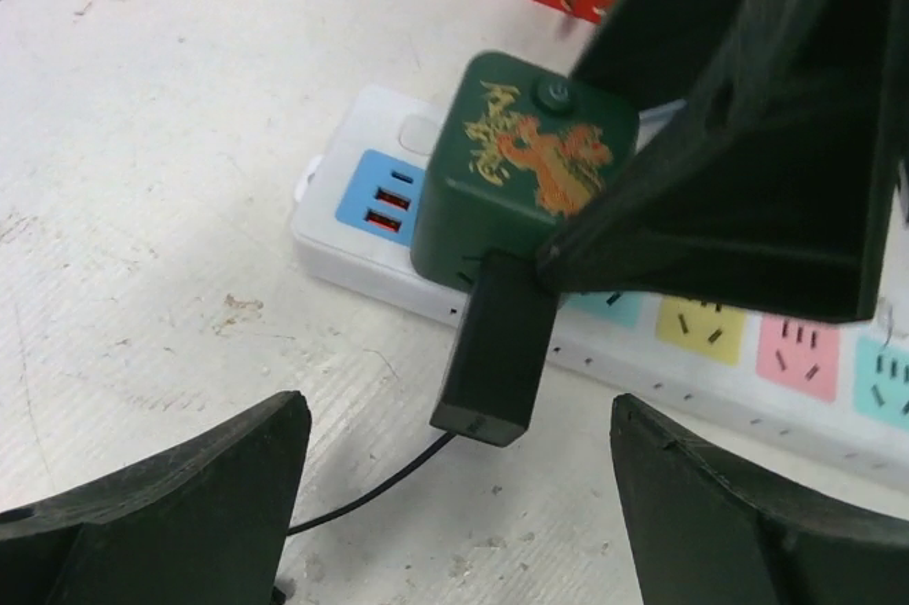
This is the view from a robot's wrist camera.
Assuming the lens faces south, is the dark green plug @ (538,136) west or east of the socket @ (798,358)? east
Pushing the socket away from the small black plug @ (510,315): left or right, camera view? right
